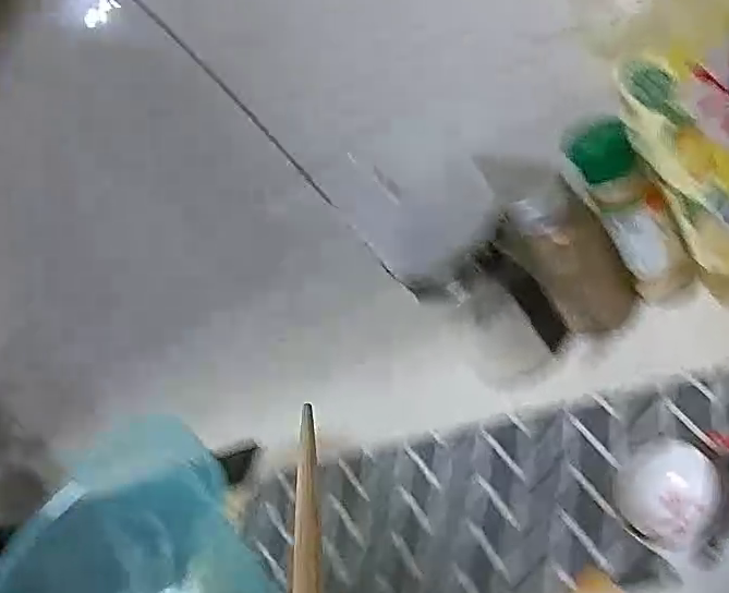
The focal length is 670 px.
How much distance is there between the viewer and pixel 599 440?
334mm

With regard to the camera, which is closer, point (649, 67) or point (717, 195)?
point (649, 67)

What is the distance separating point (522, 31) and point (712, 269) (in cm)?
17.2

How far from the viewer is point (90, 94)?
45.8 cm

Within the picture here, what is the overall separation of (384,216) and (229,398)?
259 millimetres

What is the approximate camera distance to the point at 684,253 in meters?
0.36

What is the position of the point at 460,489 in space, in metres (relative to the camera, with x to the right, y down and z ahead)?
(0.056, 0.109, 0.370)

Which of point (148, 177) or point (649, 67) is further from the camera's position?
point (148, 177)

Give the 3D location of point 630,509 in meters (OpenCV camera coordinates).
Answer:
(0.128, 0.094, 0.287)

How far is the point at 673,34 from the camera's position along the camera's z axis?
26.0cm

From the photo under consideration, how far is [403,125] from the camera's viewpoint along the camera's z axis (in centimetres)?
43.1

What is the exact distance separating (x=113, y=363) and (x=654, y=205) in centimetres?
54.7

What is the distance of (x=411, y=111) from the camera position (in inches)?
16.65

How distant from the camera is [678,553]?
0.26 meters

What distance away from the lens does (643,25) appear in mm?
267

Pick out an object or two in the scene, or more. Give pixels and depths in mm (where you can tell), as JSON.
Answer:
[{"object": "wooden chopstick", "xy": [306, 535]}, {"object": "dish soap bottle", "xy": [713, 132], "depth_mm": 279}]

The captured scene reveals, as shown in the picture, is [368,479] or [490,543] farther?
[368,479]

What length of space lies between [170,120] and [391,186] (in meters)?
0.17
